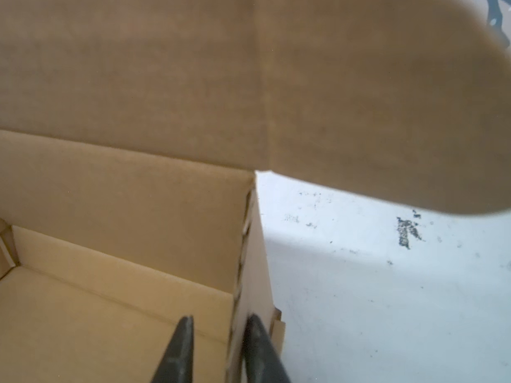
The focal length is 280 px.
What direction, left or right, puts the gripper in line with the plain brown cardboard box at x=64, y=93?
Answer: left
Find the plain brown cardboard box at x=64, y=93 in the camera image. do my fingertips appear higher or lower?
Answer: Lower
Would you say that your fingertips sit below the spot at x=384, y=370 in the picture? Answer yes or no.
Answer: No
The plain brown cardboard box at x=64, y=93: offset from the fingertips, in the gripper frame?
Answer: 42 millimeters to the left, 70 millimeters up, 17 millimeters forward
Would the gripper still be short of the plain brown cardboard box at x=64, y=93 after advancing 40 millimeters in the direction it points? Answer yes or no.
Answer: No
